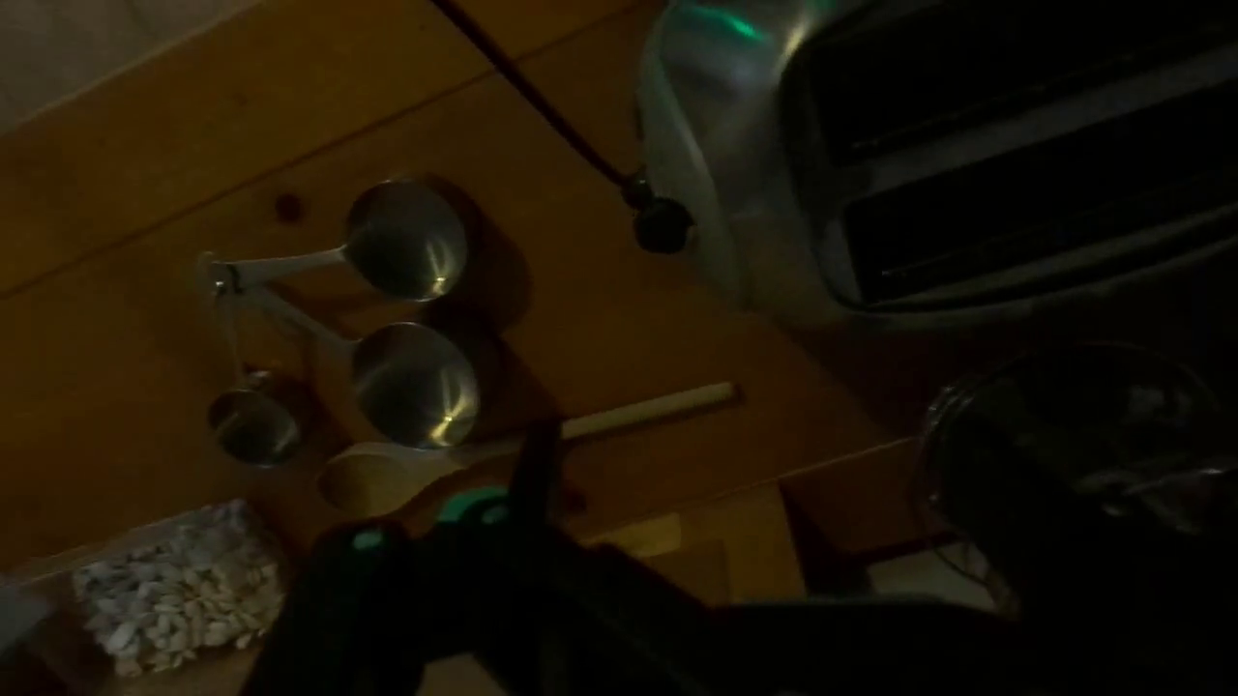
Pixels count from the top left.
Out of the wooden spoon and the shallow round metal cup at (x=406, y=249), closest to the camera is the shallow round metal cup.
The shallow round metal cup at (x=406, y=249) measures 7.0 centimeters across.
For the small metal cup at (x=259, y=414), the width is 6.2 centimeters.
